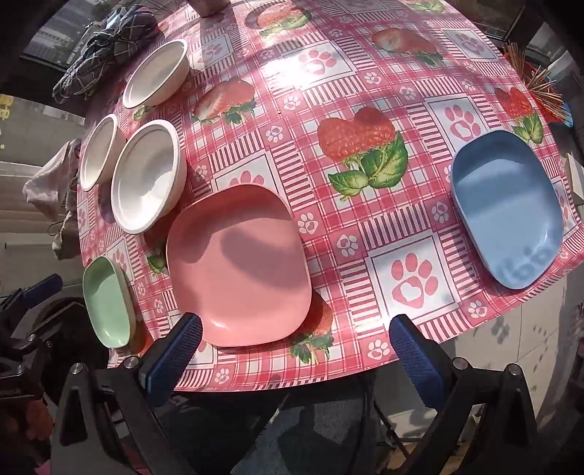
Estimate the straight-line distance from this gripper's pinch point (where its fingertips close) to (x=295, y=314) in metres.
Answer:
0.10

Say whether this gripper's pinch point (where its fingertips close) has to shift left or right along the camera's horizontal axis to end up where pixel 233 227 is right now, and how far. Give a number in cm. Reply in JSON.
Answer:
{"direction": "left", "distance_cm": 6.3}

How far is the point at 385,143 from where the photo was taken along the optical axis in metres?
0.19

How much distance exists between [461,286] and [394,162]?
148mm

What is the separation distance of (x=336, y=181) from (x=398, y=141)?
7.9 centimetres

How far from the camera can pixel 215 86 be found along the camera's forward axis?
0.735 ft

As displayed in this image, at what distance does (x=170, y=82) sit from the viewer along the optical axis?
21.8cm

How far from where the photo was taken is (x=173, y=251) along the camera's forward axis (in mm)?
235

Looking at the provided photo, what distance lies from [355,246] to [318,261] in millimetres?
38

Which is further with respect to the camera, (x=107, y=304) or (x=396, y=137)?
(x=107, y=304)

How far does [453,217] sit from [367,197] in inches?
3.75

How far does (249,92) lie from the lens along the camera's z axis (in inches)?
8.50

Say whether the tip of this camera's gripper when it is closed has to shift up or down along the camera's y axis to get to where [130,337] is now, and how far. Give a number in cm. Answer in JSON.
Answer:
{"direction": "down", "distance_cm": 9.7}

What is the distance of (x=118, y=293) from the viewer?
27.3cm

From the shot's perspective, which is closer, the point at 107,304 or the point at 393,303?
the point at 393,303

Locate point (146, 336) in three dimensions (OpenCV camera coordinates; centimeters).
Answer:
(-22.1, 13.1, 27.1)

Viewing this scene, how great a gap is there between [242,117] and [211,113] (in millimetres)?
46

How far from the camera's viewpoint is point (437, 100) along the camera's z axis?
6.86 inches

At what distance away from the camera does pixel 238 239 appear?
0.754ft

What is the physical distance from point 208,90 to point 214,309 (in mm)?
279

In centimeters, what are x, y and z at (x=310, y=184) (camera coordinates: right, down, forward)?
(1.7, -6.3, 21.3)

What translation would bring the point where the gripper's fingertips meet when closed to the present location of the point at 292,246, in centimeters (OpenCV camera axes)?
(-0.2, -4.0, 9.1)

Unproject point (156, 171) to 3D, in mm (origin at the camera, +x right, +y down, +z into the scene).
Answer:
(-180, -104, 246)

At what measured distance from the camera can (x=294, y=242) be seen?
219 millimetres
